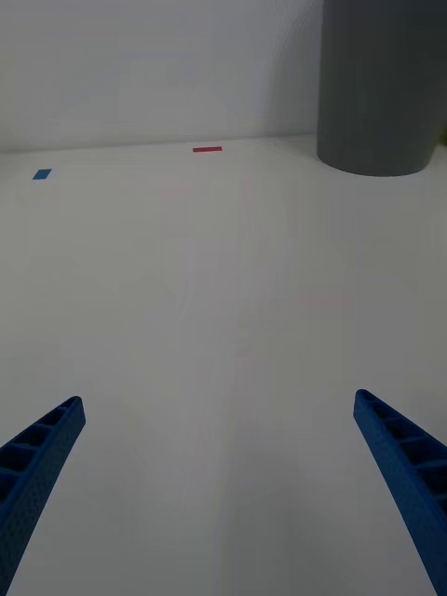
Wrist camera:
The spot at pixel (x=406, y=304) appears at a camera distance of 28.4 cm.
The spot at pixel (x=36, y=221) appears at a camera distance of 40.9 cm.
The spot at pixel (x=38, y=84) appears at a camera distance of 52.4 cm.
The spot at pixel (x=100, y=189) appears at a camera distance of 46.7 cm.
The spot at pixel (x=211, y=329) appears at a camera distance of 27.1 cm.
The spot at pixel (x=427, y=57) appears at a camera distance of 37.9 cm.
